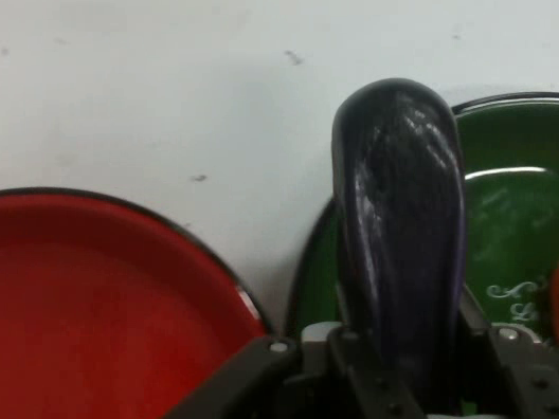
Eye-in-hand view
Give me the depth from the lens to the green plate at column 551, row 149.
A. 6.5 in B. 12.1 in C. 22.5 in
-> B
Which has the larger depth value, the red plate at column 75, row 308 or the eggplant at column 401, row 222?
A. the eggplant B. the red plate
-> B
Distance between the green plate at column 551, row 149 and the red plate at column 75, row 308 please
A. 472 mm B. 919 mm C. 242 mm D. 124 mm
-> C
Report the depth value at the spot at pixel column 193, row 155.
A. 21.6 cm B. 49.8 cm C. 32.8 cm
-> C
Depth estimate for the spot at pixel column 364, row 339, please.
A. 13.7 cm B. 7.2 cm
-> A
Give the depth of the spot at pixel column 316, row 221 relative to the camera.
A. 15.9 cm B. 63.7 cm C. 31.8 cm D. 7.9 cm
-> C
